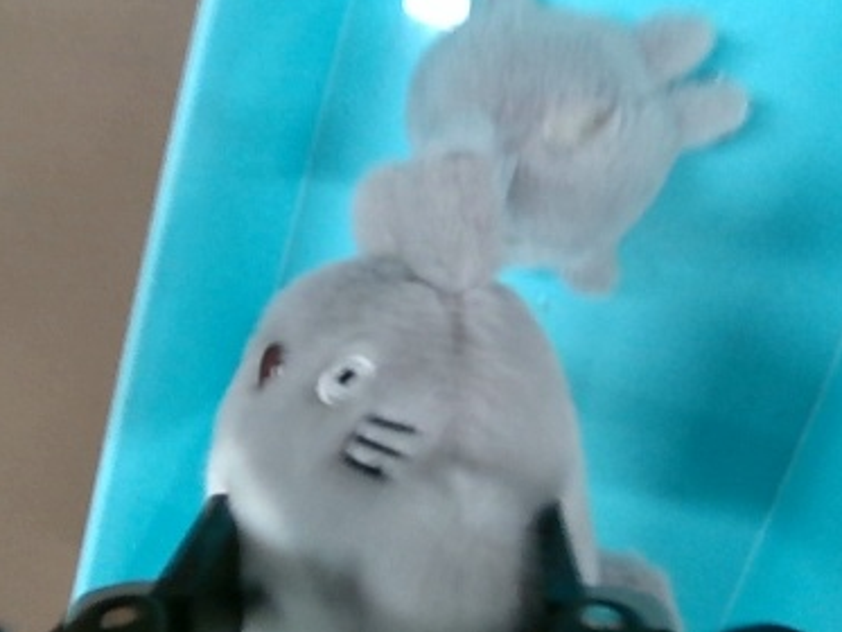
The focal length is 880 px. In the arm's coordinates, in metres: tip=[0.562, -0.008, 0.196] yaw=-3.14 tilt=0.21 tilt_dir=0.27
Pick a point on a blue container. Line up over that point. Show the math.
Blue container: pixel (797, 369)
Going straight down, the gripper lands at: (381, 572)
Error right in the picture: about 0.111 m
Error up in the picture: about -0.012 m (measured in the arm's xy plane; from this camera angle, the point appears above the landing spot)
Picture right, in the arm's axes = (cos(yaw), sin(yaw)) = (cos(-3.14), sin(-3.14)) = (-1.000, -0.002)
Picture up, in the arm's axes = (-sin(yaw), cos(yaw)) = (0.002, -1.000)
Move = error right * picture right + error up * picture up = 0.111 * (-1.000, -0.002) + (-0.012) * (0.002, -1.000) = (-0.111, 0.012) m
Target = tip + move = (0.562, -0.008) + (-0.111, 0.012) = (0.451, 0.004) m
Length of the move = sqrt((-0.111)^2 + 0.012^2) = 0.112 m
Lined up before moving (within 0.02 m)? 0.112 >= 0.02, so no
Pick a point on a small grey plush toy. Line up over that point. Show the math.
Small grey plush toy: pixel (576, 102)
Going straight down, the gripper lands at: (381, 572)
Error right in the picture: about 0.032 m
Error up in the picture: about 0.088 m
Picture right, in the arm's axes = (cos(yaw), sin(yaw)) = (cos(-3.14), sin(-3.14)) = (-1.000, -0.002)
Picture up, in the arm's axes = (-sin(yaw), cos(yaw)) = (0.002, -1.000)
Move = error right * picture right + error up * picture up = 0.032 * (-1.000, -0.002) + 0.088 * (0.002, -1.000) = (-0.032, -0.088) m
Target = tip + move = (0.562, -0.008) + (-0.032, -0.088) = (0.530, -0.096) m
Length of the move = sqrt((-0.032)^2 + (-0.088)^2) = 0.094 m
Lined up before moving (within 0.02 m)? 0.094 >= 0.02, so no
